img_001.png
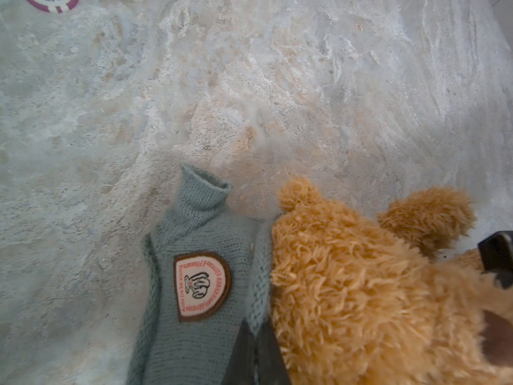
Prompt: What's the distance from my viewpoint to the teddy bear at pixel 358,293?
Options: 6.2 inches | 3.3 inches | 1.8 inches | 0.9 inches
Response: 3.3 inches

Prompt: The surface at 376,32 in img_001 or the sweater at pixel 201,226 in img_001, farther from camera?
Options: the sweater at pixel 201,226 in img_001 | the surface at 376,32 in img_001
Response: the surface at 376,32 in img_001

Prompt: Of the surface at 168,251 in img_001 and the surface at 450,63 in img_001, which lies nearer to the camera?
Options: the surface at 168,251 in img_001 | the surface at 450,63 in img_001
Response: the surface at 168,251 in img_001

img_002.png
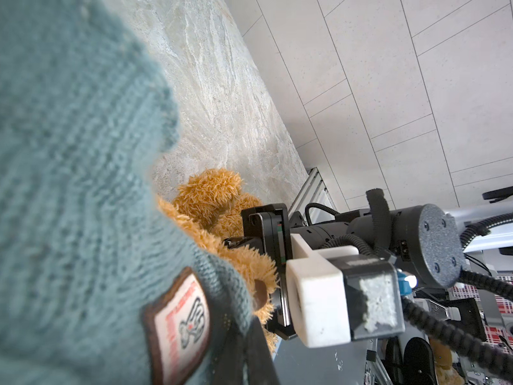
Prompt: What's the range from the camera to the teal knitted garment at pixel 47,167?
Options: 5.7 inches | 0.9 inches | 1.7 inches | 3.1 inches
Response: 1.7 inches

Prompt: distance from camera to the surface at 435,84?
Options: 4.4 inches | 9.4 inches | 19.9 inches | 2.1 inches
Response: 19.9 inches

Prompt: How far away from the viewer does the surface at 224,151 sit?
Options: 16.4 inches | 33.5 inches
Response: 16.4 inches

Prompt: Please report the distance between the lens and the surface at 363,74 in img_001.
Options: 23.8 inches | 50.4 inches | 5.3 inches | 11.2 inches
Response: 11.2 inches

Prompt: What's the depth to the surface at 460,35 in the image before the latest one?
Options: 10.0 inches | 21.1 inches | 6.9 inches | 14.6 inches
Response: 14.6 inches

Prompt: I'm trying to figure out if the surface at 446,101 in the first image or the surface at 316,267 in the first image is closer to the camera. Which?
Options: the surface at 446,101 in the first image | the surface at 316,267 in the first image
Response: the surface at 316,267 in the first image

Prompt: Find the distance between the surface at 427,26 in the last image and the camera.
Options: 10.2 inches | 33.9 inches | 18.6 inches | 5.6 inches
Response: 18.6 inches

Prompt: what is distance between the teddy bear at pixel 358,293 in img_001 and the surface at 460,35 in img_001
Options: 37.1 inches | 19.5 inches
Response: 19.5 inches

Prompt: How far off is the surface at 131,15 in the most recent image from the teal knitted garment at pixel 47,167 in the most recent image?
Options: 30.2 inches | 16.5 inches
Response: 16.5 inches

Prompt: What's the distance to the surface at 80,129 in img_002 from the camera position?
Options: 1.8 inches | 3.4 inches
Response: 1.8 inches

